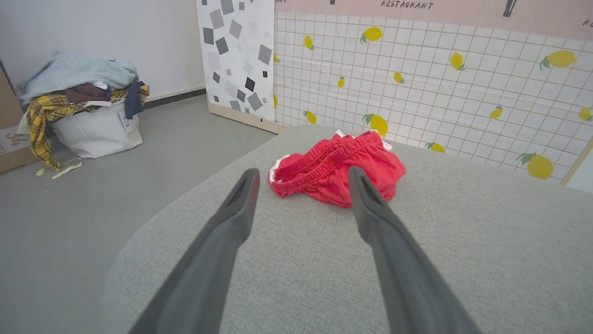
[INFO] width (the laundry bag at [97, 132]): 21.4 centimetres.
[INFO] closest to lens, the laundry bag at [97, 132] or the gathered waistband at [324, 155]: The gathered waistband.
